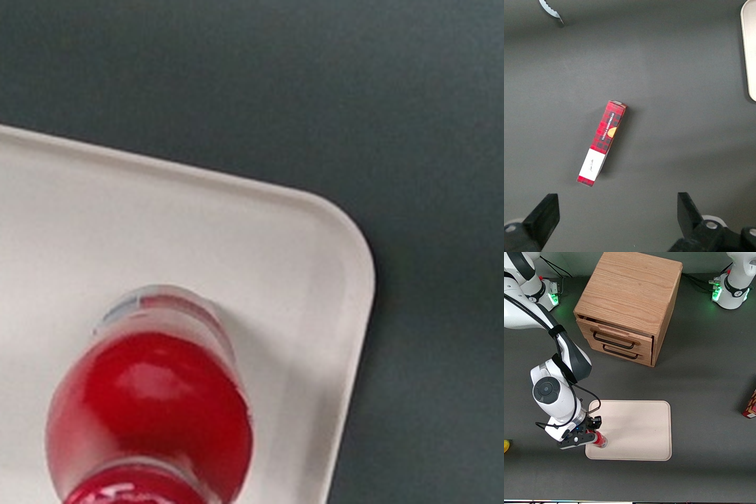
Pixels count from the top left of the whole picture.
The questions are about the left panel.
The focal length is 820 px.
| point column 404, row 150 observed depth (centimetres) | 32.7 |
| the coke bottle at column 144, row 435-to-point column 307, row 142 depth gap (centimetres) | 16.7 |
| point column 83, row 220 camera range (centimetres) | 32.2 |
| point column 252, row 184 z distance from camera (centimetres) | 32.0 |
| camera depth of point column 12, row 93 (centimetres) | 32.6 |
| estimated depth of point column 28, row 222 (centimetres) | 32.2 |
